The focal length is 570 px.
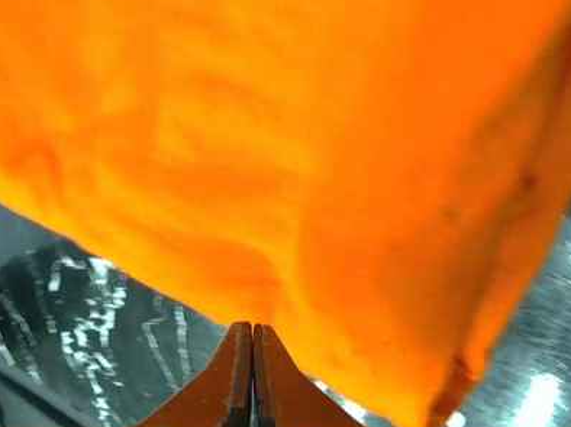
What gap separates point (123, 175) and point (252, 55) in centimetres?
6.8

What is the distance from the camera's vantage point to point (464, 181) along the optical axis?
133 millimetres

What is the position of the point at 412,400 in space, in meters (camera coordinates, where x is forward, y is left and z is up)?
(0.160, -0.036, -0.053)

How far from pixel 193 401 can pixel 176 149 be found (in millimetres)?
107

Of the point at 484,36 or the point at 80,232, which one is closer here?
the point at 484,36

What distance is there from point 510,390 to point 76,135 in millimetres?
172

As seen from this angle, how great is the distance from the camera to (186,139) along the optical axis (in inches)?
7.02

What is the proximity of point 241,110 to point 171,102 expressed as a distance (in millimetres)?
25

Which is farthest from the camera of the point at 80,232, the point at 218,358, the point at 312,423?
the point at 80,232

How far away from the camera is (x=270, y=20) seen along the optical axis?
0.150m

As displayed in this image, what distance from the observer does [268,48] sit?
0.504 feet

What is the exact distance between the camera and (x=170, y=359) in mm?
287

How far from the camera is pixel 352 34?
0.138 m

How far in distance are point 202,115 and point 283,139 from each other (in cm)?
2.8

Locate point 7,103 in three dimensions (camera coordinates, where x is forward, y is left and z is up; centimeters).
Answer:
(22.0, 10.9, 4.3)

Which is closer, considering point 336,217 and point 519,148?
point 519,148

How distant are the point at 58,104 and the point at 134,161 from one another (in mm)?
40

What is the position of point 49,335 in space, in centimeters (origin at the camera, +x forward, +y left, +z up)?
(36.0, 15.5, -8.0)

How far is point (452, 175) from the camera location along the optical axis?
0.134 meters

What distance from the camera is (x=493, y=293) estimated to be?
0.145 m

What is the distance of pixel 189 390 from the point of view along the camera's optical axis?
3.76 inches

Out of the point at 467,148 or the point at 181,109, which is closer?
the point at 467,148

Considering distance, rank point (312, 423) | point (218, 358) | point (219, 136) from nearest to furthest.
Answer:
point (312, 423), point (218, 358), point (219, 136)
